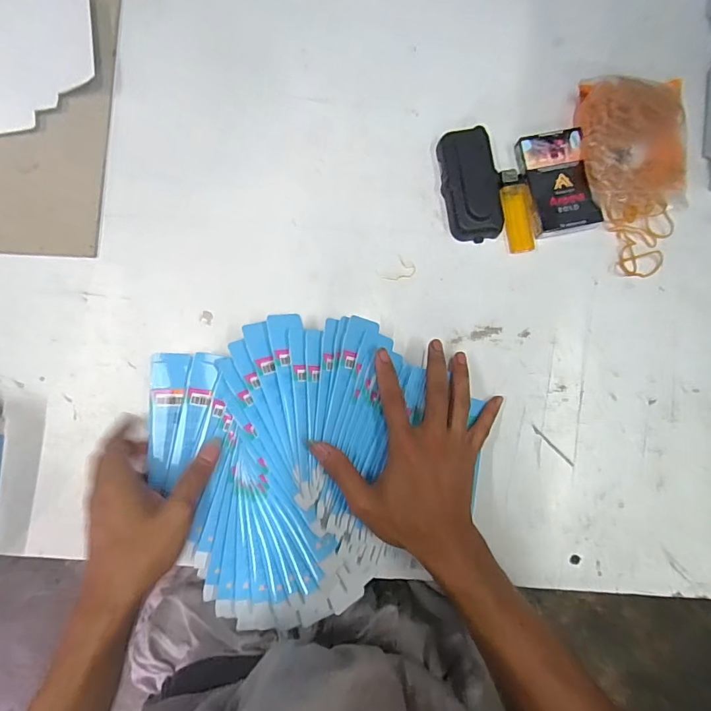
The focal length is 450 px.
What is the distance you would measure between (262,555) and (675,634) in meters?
1.15

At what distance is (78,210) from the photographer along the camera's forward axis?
43.7 cm

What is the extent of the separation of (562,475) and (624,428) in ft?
0.24

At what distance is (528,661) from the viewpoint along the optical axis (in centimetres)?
32.7

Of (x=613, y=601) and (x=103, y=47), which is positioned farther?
(x=613, y=601)

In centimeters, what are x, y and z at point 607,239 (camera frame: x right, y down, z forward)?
(24.6, -11.3, 43.5)

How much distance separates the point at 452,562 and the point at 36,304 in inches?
17.42

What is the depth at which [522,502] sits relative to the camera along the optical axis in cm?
41.4

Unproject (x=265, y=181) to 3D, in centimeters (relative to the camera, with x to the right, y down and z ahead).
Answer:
(-9.0, -17.5, 44.7)

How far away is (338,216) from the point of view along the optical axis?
17.37 inches

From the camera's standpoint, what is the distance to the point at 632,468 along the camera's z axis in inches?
16.40

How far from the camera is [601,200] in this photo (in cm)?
41.8

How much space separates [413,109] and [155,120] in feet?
0.84

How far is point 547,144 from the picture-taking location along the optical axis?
429 millimetres

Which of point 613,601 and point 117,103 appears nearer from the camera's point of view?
point 117,103

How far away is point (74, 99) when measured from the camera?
437 millimetres

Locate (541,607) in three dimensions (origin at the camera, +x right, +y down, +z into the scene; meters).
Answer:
(0.402, 0.545, 0.966)

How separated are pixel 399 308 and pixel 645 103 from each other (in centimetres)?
28.8

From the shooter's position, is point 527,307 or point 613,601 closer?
point 527,307

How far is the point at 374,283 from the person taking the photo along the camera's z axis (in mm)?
435

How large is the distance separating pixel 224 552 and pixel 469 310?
1.021ft
